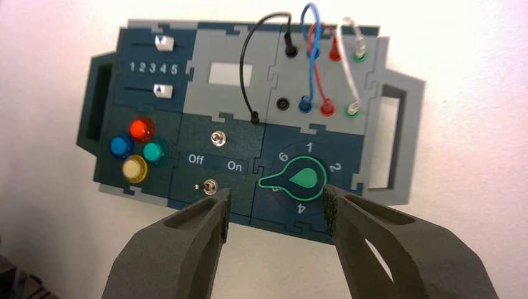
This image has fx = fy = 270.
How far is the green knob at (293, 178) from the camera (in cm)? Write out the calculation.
True size ~ 3.8 cm
Edge pixels: (288, 194), (301, 156)
Apparent size = sqrt((301 - 288)**2 + (194 - 156)**2) = 40 px
Distance = focal length * true size / apparent size = 270 * 3.8 / 40 = 25.6 cm
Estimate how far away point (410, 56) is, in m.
0.328
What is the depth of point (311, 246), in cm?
33.9
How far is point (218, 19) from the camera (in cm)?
38.0
